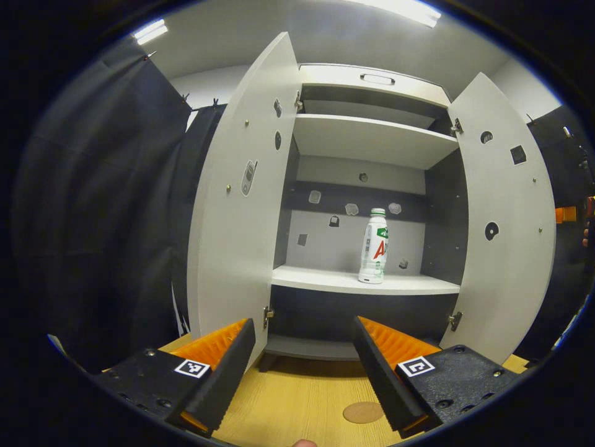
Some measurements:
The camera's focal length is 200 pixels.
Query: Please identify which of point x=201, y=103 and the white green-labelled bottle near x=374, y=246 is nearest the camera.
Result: The white green-labelled bottle near x=374, y=246
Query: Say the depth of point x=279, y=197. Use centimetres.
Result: 40.0 cm
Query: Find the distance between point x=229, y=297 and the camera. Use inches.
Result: 8.2 in
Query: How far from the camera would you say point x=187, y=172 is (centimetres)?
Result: 90.3 cm
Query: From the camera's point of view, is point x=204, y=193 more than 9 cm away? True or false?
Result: True
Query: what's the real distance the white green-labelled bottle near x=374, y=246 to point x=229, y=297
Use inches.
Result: 13.9 in
